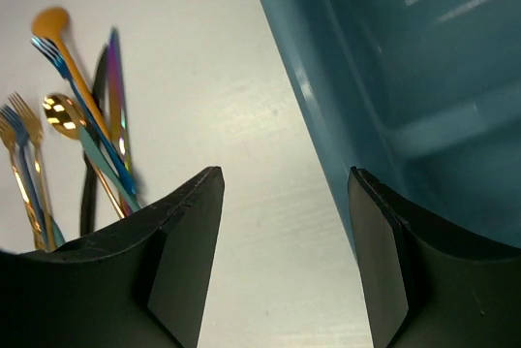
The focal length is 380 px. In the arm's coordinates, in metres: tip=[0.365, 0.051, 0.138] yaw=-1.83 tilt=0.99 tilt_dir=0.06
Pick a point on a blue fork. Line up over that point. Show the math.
Blue fork: at (45, 46)
Where the gripper would land: (320, 170)
Error right in the picture ≈ -0.344 m
Error up in the picture ≈ 0.122 m
Picture right, in the arm's axes = (cos(yaw), sin(yaw)) = (cos(-1.83), sin(-1.83)) = (-0.256, -0.967)
Picture up, in the arm's axes = (-sin(yaw), cos(yaw)) = (0.967, -0.256)
Move = error right × picture right + error up × picture up = -0.344 × (-0.256, -0.967) + 0.122 × (0.967, -0.256) = (0.206, 0.301) m
New position = tip + move = (0.365, 0.051) + (0.206, 0.301) = (0.571, 0.352) m
Length of the move = √(0.206² + 0.301²) = 0.365 m
Lined up already (within 0.02 m)? 0.365 ≥ 0.02, so no
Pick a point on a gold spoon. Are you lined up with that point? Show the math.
Gold spoon: at (61, 110)
Where the gripper would land: (320, 170)
Error right in the picture ≈ -0.307 m
Error up in the picture ≈ 0.051 m
Picture right, in the arm's axes = (cos(yaw), sin(yaw)) = (cos(-1.83), sin(-1.83)) = (-0.256, -0.967)
Picture up, in the arm's axes = (-sin(yaw), cos(yaw)) = (0.967, -0.256)
Move = error right × picture right + error up × picture up = -0.307 × (-0.256, -0.967) + 0.051 × (0.967, -0.256) = (0.128, 0.284) m
New position = tip + move = (0.365, 0.051) + (0.128, 0.284) = (0.493, 0.335) m
Length of the move = √(0.128² + 0.284²) = 0.312 m
Lined up (within 0.02 m)? 0.312 ≥ 0.02, so no
